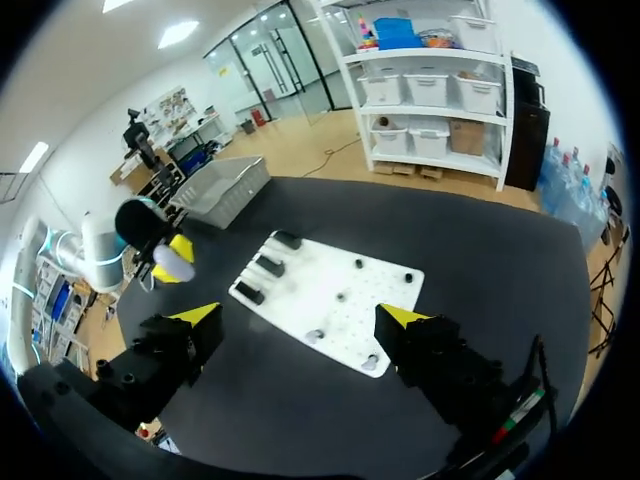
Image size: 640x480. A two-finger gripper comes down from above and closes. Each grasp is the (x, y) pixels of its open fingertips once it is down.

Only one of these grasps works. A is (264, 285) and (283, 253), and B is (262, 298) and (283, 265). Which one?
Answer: A

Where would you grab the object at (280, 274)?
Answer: [[265, 281], [280, 257]]

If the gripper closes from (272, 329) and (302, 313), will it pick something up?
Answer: No

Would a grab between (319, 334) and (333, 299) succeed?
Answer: No

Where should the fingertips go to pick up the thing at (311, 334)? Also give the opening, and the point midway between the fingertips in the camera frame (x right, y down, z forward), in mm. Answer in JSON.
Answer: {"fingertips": [[311, 357], [322, 319]], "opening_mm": 54, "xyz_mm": [13, 138, 254]}

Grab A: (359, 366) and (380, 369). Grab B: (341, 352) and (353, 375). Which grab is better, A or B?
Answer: A

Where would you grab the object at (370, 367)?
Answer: [[364, 355], [377, 376]]

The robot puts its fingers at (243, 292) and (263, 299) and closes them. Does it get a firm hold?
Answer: No

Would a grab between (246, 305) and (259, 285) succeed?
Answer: Yes

